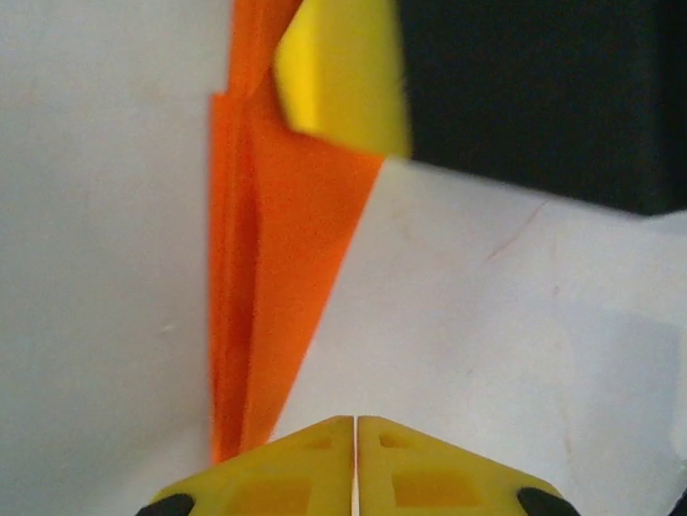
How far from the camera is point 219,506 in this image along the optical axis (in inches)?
2.38

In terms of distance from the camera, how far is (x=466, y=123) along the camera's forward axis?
0.215 ft

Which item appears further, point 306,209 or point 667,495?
point 667,495

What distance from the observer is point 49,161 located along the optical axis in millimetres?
77

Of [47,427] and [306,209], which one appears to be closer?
[47,427]

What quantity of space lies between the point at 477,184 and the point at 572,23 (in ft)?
0.274

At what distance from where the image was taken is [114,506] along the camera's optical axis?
9.3 centimetres

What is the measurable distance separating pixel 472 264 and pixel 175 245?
0.089m

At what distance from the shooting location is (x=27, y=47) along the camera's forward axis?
0.073m

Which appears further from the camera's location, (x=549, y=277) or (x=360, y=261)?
(x=549, y=277)

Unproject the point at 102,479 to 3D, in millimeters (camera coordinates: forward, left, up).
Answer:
(90, 45, -41)

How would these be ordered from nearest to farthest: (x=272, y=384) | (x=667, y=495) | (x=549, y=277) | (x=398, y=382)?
(x=272, y=384) < (x=398, y=382) < (x=549, y=277) < (x=667, y=495)

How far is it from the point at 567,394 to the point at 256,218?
16.1cm

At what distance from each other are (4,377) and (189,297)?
0.032 metres

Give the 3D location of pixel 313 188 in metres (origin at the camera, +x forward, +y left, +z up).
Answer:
(0.105, 0.006, 0.015)

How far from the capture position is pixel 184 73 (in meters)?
0.088

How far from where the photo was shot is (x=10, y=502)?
0.268 ft

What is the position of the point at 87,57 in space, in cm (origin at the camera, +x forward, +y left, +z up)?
(7.8, 4.1, 3.2)

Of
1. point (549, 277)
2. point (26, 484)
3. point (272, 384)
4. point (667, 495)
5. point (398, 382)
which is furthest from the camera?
point (667, 495)

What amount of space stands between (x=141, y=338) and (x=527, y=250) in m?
0.124

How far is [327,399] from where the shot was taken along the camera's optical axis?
120 mm

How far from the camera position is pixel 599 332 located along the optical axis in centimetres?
20.6
